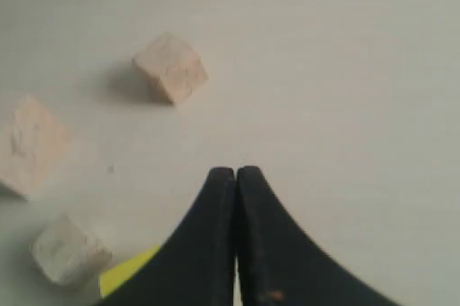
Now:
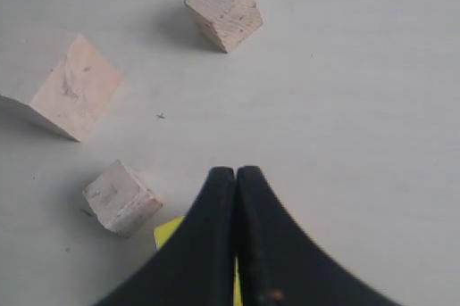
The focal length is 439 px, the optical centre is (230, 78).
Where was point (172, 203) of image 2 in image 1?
[122, 253]
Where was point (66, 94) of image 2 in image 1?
[14, 152]
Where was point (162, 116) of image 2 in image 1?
[111, 169]
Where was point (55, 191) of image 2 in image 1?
[2, 251]
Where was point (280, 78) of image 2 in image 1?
[223, 127]
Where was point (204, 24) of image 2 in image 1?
[152, 80]
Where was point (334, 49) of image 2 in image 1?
[270, 98]
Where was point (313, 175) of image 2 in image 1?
hidden
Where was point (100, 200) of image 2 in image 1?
[47, 253]
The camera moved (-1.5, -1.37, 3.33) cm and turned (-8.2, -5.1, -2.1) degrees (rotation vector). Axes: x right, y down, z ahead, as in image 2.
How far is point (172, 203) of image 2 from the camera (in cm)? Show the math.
Same point in image 1: (122, 253)
Lens distortion: small
Corrected for the turn = (122, 253) rotated by (8.2, 5.1, 2.1) degrees = (162, 178)
Disparity in y = 178 - 203 = -25 px
Pixels from centre = 178 - 78 = 100 px
Depth = (focal length × move down - pixels from centre × move ahead) / disparity = (439 × (-1.37) - 100 × 3.33) / (-25) = (-601.43 - 333) / (-25) = -934.43 / (-25) = 37.4 cm
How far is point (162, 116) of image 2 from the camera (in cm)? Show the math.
Same point in image 1: (111, 169)
Lens distortion: small
Corrected for the turn = (111, 169) rotated by (8.2, 5.1, 2.1) degrees = (152, 100)
Disparity in y = 100 - 116 = -16 px
Pixels from centre = 100 - 78 = 22 px
Depth = (focal length × move down - pixels from centre × move ahead) / disparity = (439 × (-1.37) - 22 × 3.33) / (-16) = (-601.43 - 73.26) / (-16) = -674.69 / (-16) = 42.2 cm
